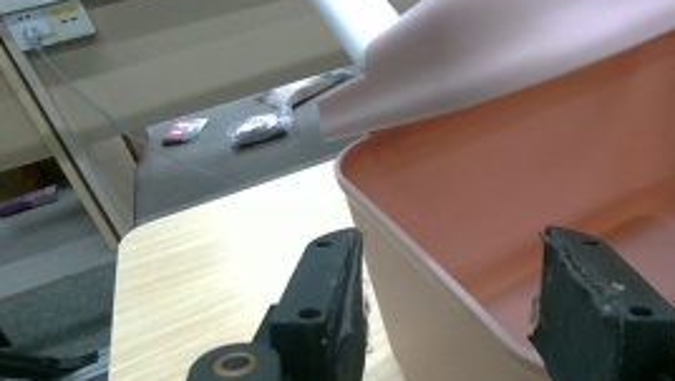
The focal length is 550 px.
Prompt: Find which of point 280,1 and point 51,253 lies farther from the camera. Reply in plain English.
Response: Point 51,253 is the farther one.

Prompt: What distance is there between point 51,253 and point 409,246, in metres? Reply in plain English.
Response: approx 1.84 meters

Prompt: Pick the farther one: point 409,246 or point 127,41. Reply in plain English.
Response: Point 127,41 is the farther one.

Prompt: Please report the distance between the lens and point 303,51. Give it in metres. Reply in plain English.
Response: It's about 1.55 meters away.

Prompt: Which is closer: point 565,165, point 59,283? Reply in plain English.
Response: Point 565,165 is nearer the lens.

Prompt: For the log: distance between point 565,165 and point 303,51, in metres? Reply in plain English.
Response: approx 1.32 meters

